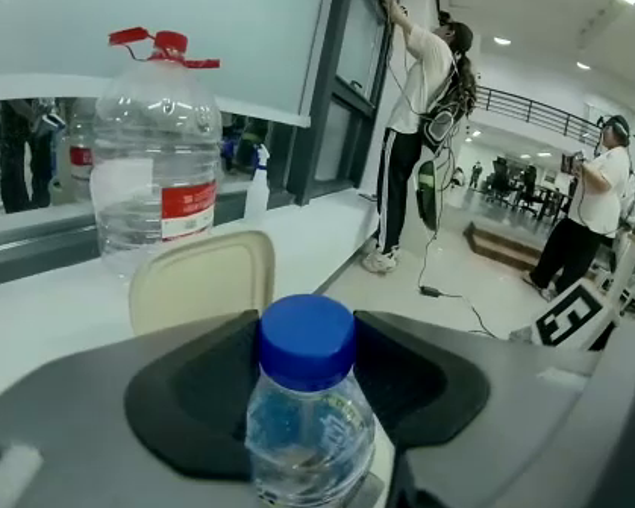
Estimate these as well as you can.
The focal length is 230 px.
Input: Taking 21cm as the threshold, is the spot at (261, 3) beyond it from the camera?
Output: yep
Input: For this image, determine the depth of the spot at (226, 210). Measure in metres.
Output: roughly 0.775m
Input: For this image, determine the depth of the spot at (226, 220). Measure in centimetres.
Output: roughly 78.8cm
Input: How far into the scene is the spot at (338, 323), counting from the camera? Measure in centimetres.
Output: roughly 9.9cm
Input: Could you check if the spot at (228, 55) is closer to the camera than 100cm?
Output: yep
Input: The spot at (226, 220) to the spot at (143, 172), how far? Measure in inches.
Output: roughly 20.2in
